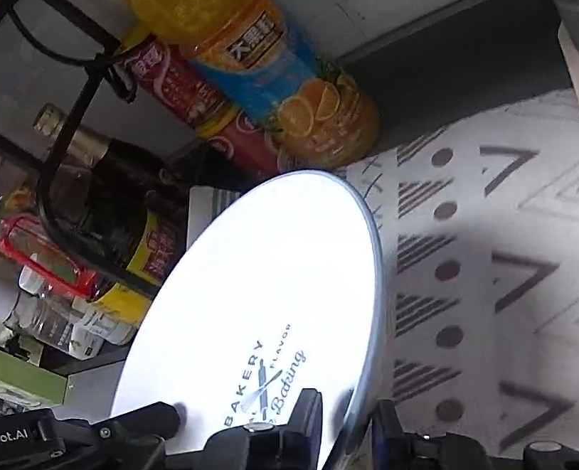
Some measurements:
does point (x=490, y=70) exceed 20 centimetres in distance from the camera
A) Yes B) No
A
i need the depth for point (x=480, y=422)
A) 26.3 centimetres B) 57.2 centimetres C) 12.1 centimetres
A
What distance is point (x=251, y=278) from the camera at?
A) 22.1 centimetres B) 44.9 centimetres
A
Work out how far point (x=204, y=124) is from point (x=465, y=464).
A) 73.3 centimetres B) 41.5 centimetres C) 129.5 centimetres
B
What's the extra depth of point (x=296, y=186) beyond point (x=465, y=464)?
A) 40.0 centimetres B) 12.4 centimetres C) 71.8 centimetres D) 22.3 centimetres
B
